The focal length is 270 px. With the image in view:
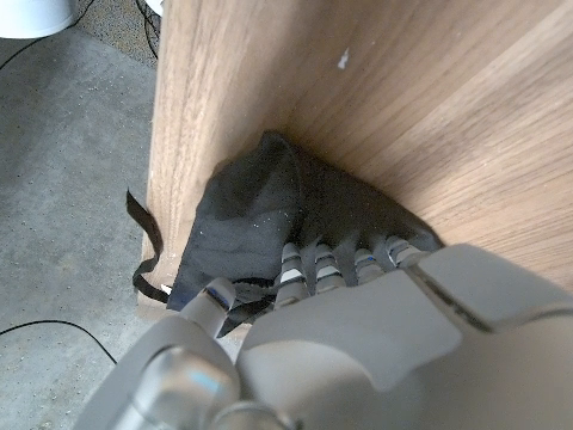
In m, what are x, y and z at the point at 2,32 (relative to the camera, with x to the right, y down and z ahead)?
(-0.294, -0.173, 0.285)

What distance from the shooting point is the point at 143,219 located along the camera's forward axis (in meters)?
0.224

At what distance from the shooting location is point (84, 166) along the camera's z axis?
868 mm

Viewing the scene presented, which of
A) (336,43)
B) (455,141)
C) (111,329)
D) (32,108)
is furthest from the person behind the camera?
(32,108)

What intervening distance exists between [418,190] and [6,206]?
1.034m

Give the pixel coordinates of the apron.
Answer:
(254, 215)

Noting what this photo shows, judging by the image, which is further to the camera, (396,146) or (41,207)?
(41,207)

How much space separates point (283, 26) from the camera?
9.5 cm

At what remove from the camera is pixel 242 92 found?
0.389 ft

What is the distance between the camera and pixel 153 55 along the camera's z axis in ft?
3.362

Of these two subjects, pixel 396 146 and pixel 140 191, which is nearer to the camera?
pixel 396 146

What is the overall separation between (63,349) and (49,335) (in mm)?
50

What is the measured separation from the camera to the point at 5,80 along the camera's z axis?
33.37 inches

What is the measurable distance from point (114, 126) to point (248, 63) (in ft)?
3.490

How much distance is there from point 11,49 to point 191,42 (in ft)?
4.052

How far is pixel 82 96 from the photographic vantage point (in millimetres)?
941

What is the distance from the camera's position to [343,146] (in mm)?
135

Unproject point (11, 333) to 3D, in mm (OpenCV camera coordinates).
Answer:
(-682, 271, 662)
